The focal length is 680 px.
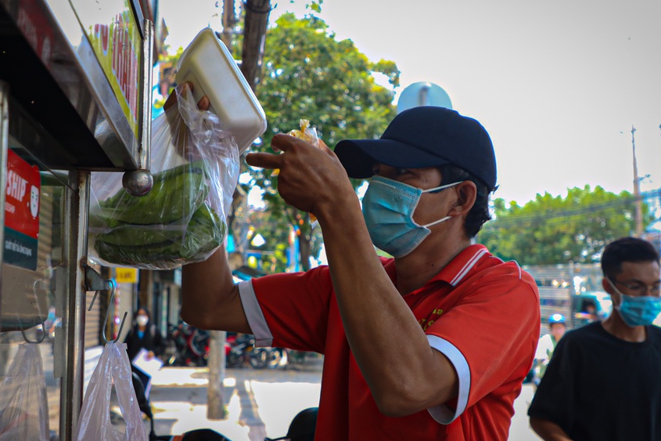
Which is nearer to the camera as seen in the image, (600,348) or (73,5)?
(73,5)

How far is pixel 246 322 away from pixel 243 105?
2.67 ft

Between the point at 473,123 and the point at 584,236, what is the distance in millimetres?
50192

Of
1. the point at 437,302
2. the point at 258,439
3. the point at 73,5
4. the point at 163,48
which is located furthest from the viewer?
the point at 163,48

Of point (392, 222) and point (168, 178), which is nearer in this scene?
point (168, 178)

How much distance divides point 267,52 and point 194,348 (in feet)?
33.1

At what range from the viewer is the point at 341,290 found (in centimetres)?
141

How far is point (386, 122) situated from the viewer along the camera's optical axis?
1402cm

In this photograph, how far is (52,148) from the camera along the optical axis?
4.44ft

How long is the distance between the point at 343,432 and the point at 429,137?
2.86ft

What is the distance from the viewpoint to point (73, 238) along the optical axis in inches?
61.8

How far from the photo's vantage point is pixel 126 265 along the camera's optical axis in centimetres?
172

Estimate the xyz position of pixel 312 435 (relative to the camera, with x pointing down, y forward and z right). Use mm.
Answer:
(883, 2833, -74)

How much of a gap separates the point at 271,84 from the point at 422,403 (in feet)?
37.4

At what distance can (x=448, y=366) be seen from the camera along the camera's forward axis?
1434 mm

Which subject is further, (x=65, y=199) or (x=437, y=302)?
(x=437, y=302)

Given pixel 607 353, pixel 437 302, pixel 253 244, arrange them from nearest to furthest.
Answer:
pixel 437 302
pixel 607 353
pixel 253 244

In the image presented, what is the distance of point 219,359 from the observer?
10.3m

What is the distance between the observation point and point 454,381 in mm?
1439

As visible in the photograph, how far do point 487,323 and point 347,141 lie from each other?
0.76 m

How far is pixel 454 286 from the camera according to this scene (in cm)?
188

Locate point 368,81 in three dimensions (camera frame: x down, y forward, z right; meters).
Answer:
(-2.73, 13.35, 0.75)

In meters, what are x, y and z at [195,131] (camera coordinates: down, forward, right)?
(-0.22, 1.65, -0.32)
